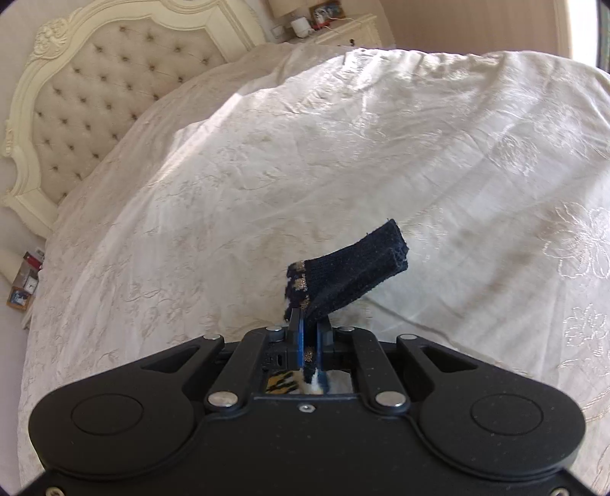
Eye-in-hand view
Estimate how far from the lens the tufted cream headboard at column 103, row 99 is. Answer in mm.
990

how far apart the tufted cream headboard at column 103, row 99 and the point at column 120, row 119
Answer in mm.
158

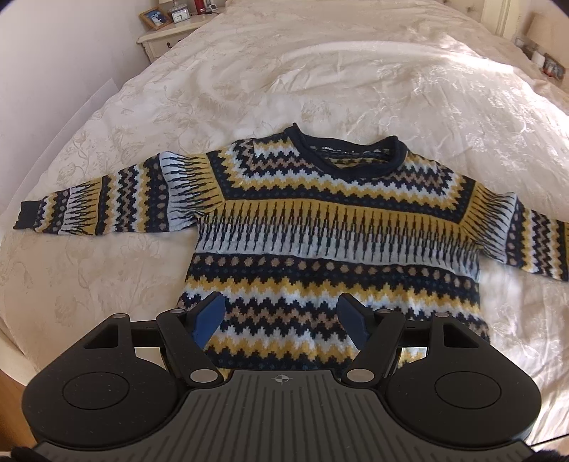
Estimate how far from the lens the cream bedspread at column 320, row 71 is. Answer in mm.
514

how far apart the navy rolled collar at column 347, row 156 and the pale bedside table at column 167, row 37
Answer in mm.
1633

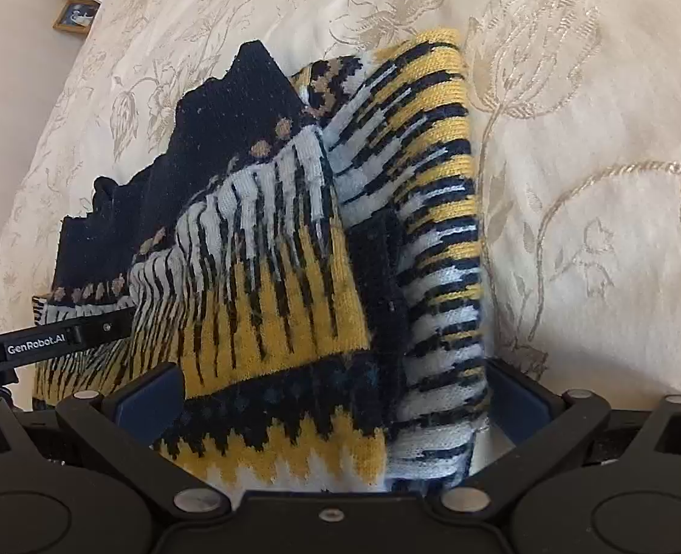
Estimate how far from the lens the point at column 20, row 193 is. Answer in mm.
649

how far apart the bedspread at column 632, row 107 and the point at column 8, row 13
Answer in mm.
1975

